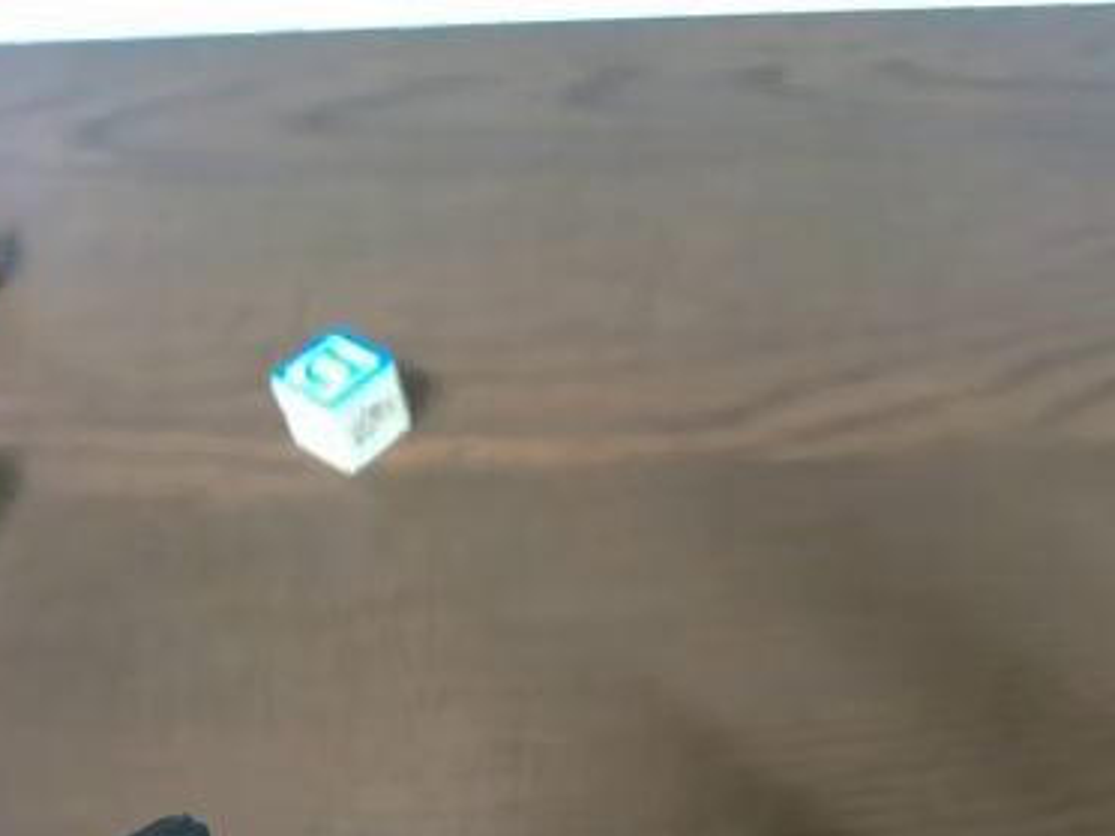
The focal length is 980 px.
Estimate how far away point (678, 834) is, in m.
0.250
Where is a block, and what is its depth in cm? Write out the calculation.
Position in the image: (337, 385)
Endpoints: (304, 347), (383, 449)
Size in pixels = sqrt((383 - 304)^2 + (449 - 347)^2) = 129 px
Real size ≈ 4.2 cm
Distance from the camera = focal length * real size / size in pixels = 980 * 4.2 / 129 = 31.9 cm
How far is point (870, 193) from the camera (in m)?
0.437
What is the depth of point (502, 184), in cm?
44.0
